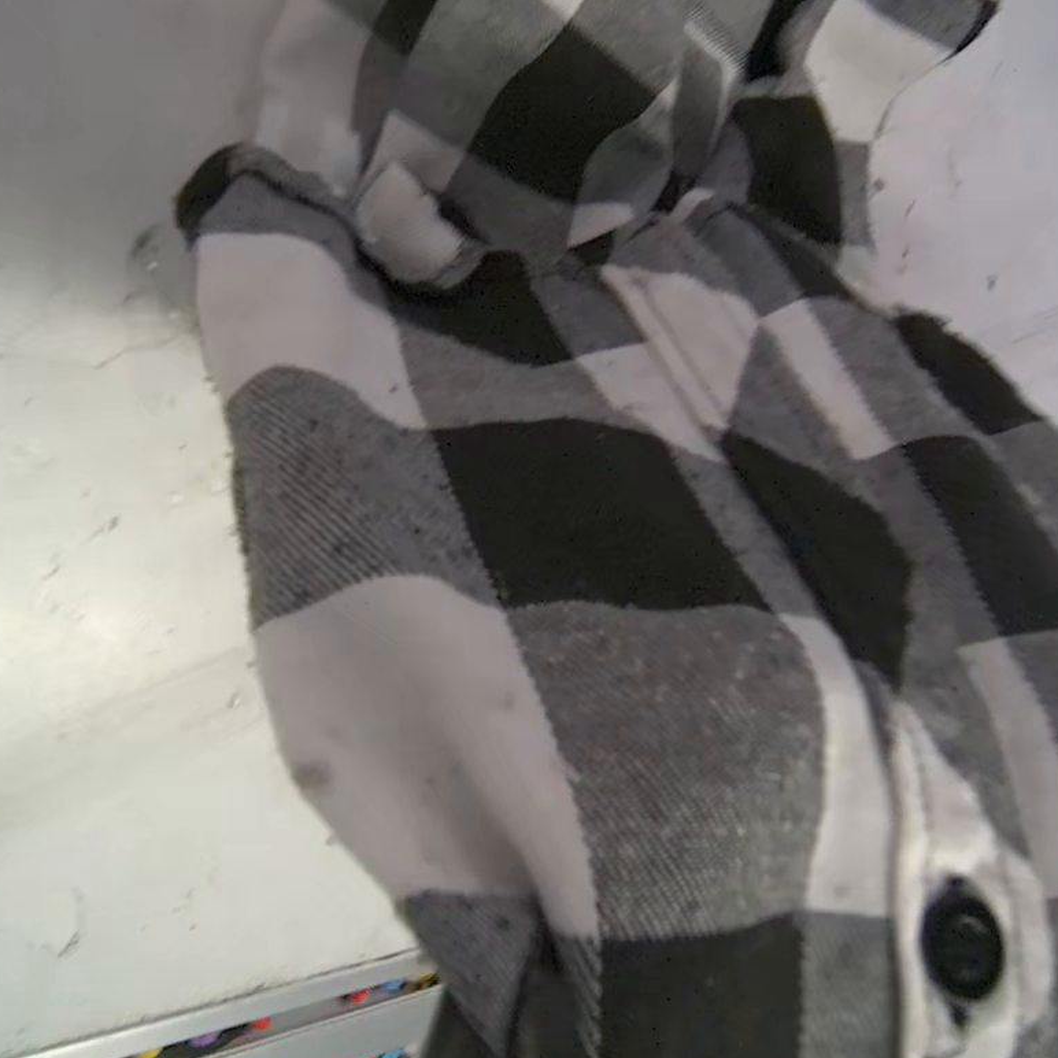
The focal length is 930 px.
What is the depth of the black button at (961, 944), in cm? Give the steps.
Actual span ≈ 1.3 cm
Endpoints: (926, 909), (998, 981)
Apparent span = √((998 − 926)² + (981 − 909)²) = 102 px
Depth = focal length × actual span ÷ apparent span = 930 × 1.3 ÷ 102 = 11.9 cm
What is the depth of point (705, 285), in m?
0.206
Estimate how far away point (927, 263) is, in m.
0.408
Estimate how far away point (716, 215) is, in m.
0.228
